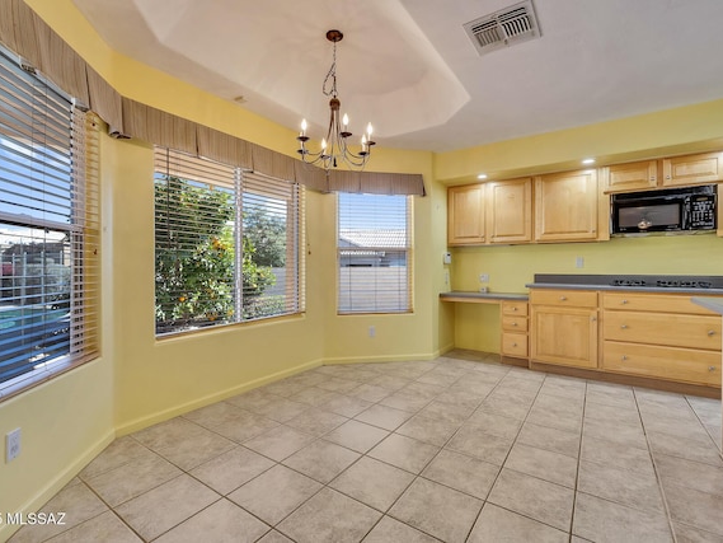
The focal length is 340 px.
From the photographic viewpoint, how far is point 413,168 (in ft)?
13.4

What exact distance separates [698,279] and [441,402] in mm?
2853

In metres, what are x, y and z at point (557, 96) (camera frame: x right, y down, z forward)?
(1.61, -1.45, 2.82)

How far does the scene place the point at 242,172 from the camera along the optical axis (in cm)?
307

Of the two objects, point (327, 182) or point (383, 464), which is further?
point (327, 182)

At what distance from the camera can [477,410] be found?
8.94ft

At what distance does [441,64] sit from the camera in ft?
8.40

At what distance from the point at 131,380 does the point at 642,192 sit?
477cm

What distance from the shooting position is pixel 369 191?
3885 millimetres

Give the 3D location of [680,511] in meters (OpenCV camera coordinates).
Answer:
(1.48, 1.11, 1.59)

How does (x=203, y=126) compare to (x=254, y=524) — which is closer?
(x=254, y=524)

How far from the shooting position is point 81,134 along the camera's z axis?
204 cm

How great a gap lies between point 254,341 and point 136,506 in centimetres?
161

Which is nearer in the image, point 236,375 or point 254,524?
point 254,524

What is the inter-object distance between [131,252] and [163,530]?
168 cm

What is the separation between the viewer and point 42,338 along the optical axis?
5.87 ft

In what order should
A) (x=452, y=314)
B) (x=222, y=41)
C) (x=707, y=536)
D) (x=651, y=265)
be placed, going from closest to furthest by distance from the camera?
(x=707, y=536) → (x=222, y=41) → (x=651, y=265) → (x=452, y=314)

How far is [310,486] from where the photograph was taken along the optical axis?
1.79 meters

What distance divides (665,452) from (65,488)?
341cm

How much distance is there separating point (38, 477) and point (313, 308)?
2442mm

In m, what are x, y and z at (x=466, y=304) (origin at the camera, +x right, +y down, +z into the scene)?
(1.43, 0.45, 4.66)

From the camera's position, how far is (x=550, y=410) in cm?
272

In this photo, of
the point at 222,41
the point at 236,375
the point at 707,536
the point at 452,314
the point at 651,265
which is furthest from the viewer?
the point at 452,314
